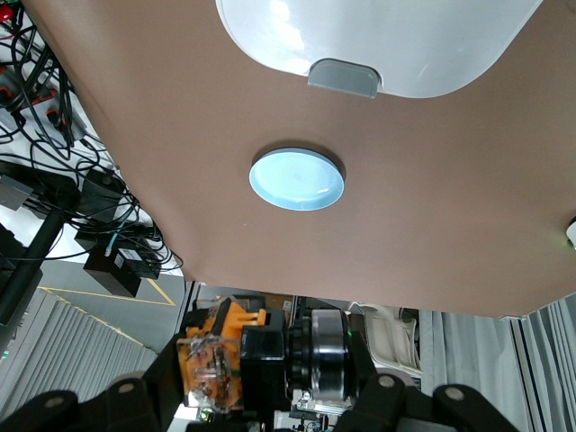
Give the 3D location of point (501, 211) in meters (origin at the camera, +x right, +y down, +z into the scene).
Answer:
(0.428, -0.011, 0.699)

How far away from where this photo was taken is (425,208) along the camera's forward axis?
0.724 m

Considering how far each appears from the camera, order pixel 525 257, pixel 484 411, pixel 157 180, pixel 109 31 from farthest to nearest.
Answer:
pixel 525 257 > pixel 157 180 > pixel 109 31 > pixel 484 411

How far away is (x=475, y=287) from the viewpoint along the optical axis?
1.023 m

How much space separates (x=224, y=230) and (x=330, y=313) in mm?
796

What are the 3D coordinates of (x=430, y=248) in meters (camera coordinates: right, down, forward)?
(0.350, 0.078, 0.864)

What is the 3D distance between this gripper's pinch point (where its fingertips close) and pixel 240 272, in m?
1.015

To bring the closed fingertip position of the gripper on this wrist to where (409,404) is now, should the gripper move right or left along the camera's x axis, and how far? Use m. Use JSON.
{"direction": "right", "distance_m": 0.047}

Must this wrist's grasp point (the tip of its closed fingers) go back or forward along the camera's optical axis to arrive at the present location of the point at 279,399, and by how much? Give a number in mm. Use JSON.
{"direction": "back", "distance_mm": 32}

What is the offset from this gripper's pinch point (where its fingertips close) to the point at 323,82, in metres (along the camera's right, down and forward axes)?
(0.041, -0.182, 0.151)

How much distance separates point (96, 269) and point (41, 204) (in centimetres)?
24.3

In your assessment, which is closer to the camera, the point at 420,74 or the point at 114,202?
the point at 420,74

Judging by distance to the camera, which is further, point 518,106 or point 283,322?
point 518,106

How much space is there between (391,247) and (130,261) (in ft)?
2.686

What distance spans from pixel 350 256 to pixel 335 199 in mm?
298

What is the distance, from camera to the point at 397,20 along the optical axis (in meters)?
0.264

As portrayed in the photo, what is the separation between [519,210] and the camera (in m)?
0.689

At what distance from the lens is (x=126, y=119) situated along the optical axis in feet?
2.009

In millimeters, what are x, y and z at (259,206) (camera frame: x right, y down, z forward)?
(-69, -25, 799)

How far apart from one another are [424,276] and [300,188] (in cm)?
52.6

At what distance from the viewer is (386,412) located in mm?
93

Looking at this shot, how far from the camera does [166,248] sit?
3.518 ft

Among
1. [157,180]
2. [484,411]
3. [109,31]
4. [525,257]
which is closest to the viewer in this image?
[484,411]

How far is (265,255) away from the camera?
102.1 centimetres

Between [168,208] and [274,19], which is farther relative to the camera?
[168,208]

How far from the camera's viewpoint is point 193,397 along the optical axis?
13.5 centimetres

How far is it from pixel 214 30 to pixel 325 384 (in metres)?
0.458
